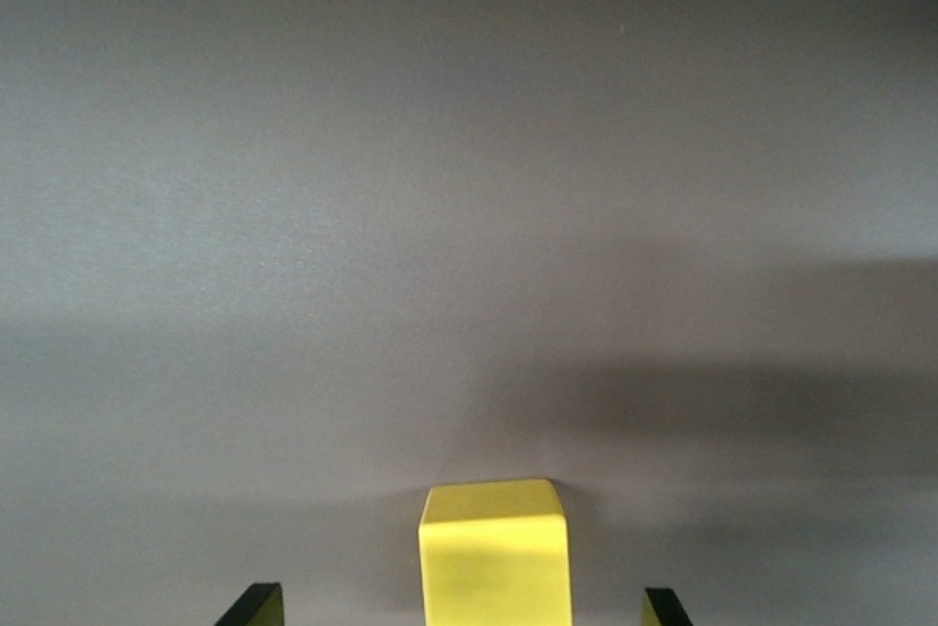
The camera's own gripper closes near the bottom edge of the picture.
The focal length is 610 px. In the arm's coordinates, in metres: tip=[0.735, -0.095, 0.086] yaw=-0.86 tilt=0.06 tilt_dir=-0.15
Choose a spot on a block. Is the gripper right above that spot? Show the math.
Block: at (494, 568)
Going straight down, the gripper lands at: (469, 548)
Offset right in the image ≈ 0.008 m
Offset up in the image ≈ -0.007 m
Image right, in the arm's axes = (cos(yaw), sin(yaw)) = (cos(-0.86), sin(-0.86)) = (0.652, -0.758)
Image up, in the arm's axes = (-sin(yaw), cos(yaw)) = (0.758, 0.652)
Move = offset right × image right + offset up × image up = 0.008 × (0.652, -0.758) + (-0.007) × (0.758, 0.652) = (0.000, -0.011) m
New position = tip + move = (0.735, -0.095) + (0.000, -0.011) = (0.735, -0.106) m
Distance to move = √(0.000² + (-0.011)²) = 0.011 m
Lined up (within 0.02 m)? 0.011 < 0.02, so yes
